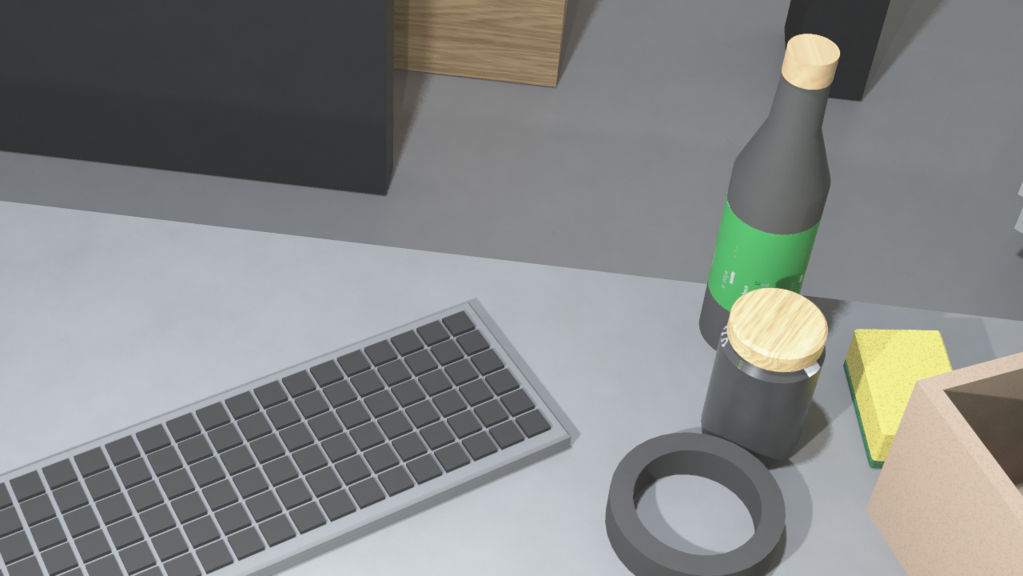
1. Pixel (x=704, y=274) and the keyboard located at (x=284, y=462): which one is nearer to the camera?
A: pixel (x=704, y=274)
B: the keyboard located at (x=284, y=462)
B
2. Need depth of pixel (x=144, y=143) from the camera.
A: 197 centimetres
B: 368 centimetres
A
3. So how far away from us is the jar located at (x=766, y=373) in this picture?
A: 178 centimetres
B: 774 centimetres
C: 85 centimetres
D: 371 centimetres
C
